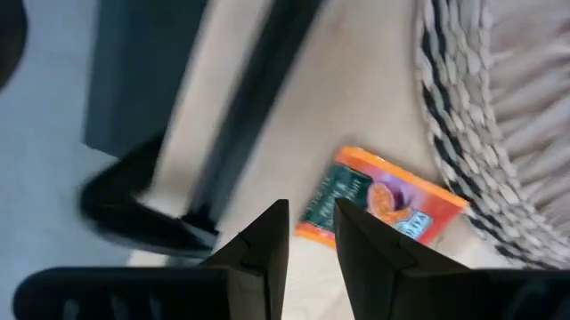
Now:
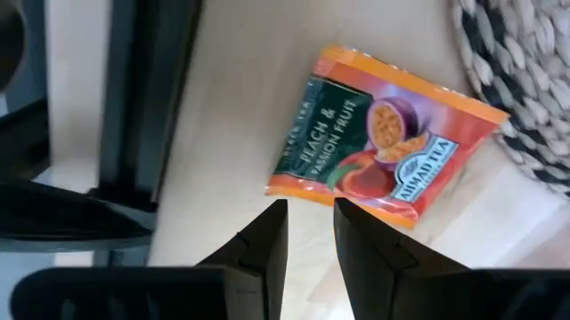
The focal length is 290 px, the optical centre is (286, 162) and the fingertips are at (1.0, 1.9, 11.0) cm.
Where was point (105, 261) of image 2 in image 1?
[174, 264]
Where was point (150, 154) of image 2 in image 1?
[220, 198]
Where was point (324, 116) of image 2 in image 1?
[339, 187]
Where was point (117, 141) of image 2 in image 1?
[204, 186]
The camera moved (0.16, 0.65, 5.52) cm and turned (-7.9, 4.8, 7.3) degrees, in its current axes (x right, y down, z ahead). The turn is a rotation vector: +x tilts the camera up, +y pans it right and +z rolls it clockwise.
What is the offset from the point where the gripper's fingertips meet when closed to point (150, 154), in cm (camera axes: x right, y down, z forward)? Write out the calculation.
Same point in image 1: (220, 198)
Lens distortion: small
Without the rotation = (220, 198) rotated by (7.9, -4.8, -7.3) degrees = (197, 168)
Shift in x = 197 - 150 = 47 px
Pixels from centre = 197 - 286 = -89 px
Depth = (focal length · move right - pixels from centre · move ahead) / shift = (290 · 0.16 - (-89) · 5.52) / 47 = (46.4 - (-491.28)) / 47 = 537.68 / 47 = 11.4 cm
Right of the camera = (x - centre x) · depth / focal length = (150 - 286) · 11.4 / 290 = -5.3 cm
Down from the camera = (y - centre y) · depth / focal length = (154 - 162) · 11.4 / 290 = -0.3 cm
From the fingertips = (right, down, depth) - fingertips = (-5.3, -0.3, 11.4) - (1.0, 1.9, 11.0) = (-6.3, -2.2, 0.4) cm
Between the fingers? no
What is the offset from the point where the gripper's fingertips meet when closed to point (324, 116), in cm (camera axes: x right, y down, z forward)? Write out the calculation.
Same point in image 1: (339, 187)
Lens distortion: small
Without the rotation = (339, 187) rotated by (7.9, -4.8, -7.3) degrees = (314, 142)
Shift in y = 142 - 116 = 26 px
Pixels from centre = 142 - 162 = -20 px
Depth = (focal length · move down - pixels from centre · move ahead) / shift = (290 · 0.65 - (-20) · 5.52) / 26 = (188.5 - (-110.4)) / 26 = 298.9 / 26 = 11.5 cm
Right of the camera = (x - centre x) · depth / focal length = (324 - 286) · 11.5 / 290 = 1.5 cm
Down from the camera = (y - centre y) · depth / focal length = (116 - 162) · 11.5 / 290 = -1.8 cm
From the fingertips = (right, down, depth) - fingertips = (1.5, -1.8, 11.5) - (1.0, 1.9, 11.0) = (0.5, -3.7, 0.5) cm
Between the fingers? no
